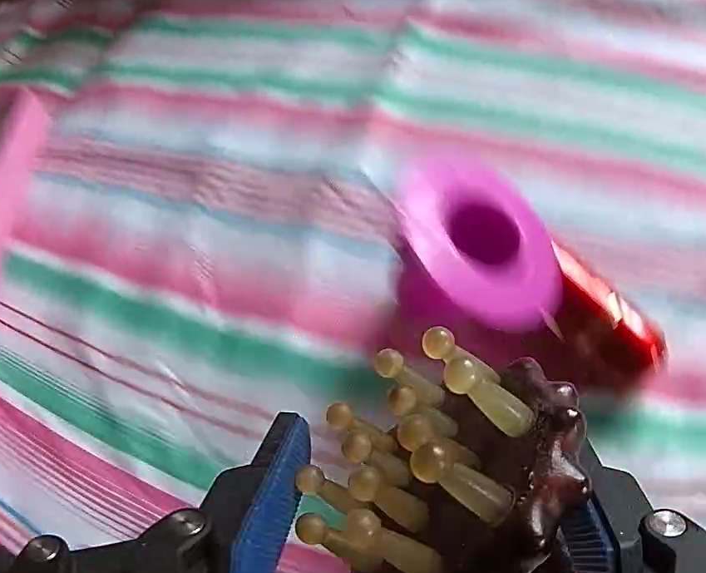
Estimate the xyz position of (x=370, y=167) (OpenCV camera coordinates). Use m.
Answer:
(0.007, -0.048, 0.205)

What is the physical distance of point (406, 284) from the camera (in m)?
0.159

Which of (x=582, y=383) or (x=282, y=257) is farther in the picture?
(x=282, y=257)

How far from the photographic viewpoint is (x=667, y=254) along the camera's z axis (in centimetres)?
17.0

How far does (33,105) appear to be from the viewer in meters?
0.230

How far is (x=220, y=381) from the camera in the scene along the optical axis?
0.169 meters

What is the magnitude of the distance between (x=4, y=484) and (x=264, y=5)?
287 mm

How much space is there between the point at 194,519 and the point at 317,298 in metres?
0.108

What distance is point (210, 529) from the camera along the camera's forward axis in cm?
7.7

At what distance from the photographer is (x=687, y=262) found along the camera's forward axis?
167mm

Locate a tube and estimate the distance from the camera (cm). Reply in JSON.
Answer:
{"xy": [611, 330], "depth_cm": 13.8}

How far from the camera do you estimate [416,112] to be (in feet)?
0.711

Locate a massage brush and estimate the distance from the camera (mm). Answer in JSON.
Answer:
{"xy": [461, 496], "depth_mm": 90}

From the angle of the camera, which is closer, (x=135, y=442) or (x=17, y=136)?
(x=135, y=442)

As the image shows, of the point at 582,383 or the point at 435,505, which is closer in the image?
the point at 435,505

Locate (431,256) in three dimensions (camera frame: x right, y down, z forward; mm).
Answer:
(19, -7, 125)

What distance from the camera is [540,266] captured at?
137mm

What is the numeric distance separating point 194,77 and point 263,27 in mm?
52

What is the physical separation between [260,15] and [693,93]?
0.248 metres
